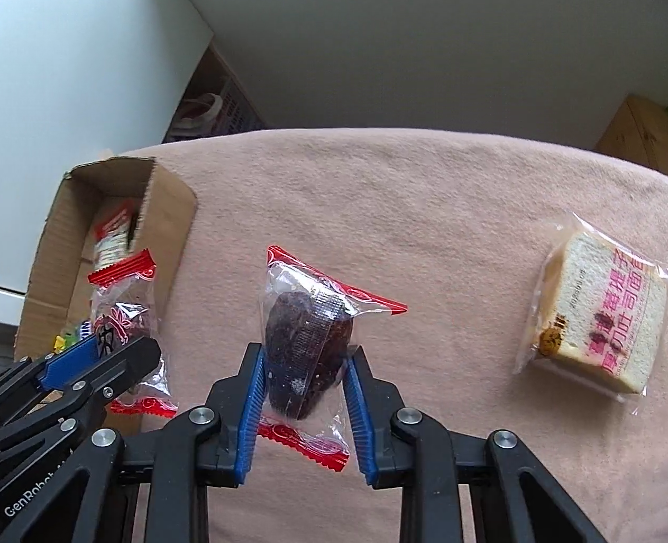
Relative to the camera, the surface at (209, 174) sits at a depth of 263 mm.
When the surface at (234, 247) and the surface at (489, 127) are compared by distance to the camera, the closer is the surface at (234, 247).
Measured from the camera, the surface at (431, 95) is 654 mm away.
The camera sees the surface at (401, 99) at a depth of 691 mm.
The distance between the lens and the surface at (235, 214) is 246 mm.
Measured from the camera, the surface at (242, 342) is 221 mm away.
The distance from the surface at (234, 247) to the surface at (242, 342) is 72 mm.
